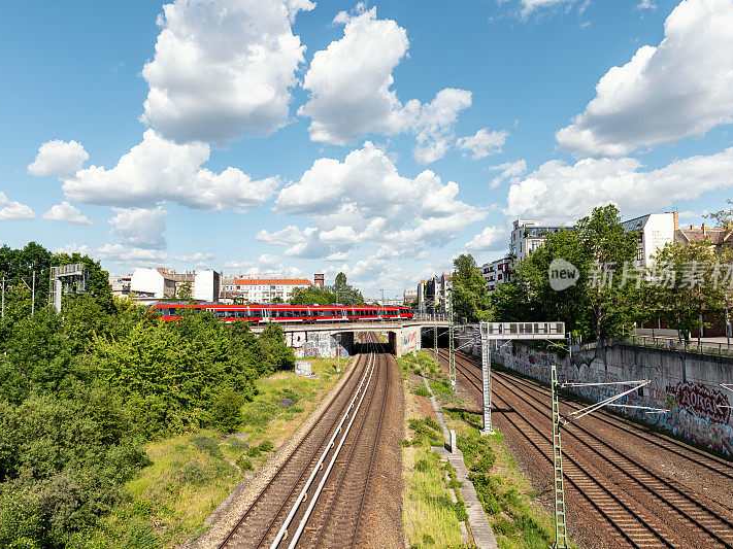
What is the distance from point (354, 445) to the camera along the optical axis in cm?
2953

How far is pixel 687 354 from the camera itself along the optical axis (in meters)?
32.1

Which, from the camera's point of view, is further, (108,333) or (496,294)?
(496,294)

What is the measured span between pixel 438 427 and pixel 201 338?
25338mm

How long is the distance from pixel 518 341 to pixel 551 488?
44886 millimetres

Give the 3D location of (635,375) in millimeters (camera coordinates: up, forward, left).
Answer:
(-9452, 38523, -25089)

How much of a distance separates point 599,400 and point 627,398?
5292 millimetres

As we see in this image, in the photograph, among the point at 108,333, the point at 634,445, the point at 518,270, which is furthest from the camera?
the point at 518,270

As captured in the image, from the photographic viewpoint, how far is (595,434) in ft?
109

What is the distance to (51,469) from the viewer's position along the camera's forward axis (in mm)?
19577

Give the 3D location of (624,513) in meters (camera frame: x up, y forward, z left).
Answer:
(-11.82, 20.38, -12.72)

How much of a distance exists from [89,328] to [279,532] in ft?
142

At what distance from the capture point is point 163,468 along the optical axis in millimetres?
24305

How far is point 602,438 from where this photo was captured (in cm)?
3212

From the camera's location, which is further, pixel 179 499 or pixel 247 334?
pixel 247 334

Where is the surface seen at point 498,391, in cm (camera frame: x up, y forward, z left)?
(-1432, 5014, -1604)

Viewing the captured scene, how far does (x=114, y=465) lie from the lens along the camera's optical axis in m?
22.6

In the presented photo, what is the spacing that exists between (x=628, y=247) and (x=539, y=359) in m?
20.1

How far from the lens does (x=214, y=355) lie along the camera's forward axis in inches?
1645

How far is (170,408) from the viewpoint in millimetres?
31327

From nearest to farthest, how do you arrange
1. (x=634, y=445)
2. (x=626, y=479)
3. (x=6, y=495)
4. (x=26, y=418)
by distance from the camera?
(x=6, y=495)
(x=26, y=418)
(x=626, y=479)
(x=634, y=445)

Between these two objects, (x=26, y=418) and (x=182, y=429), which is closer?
(x=26, y=418)

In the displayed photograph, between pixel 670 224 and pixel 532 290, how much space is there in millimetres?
33574
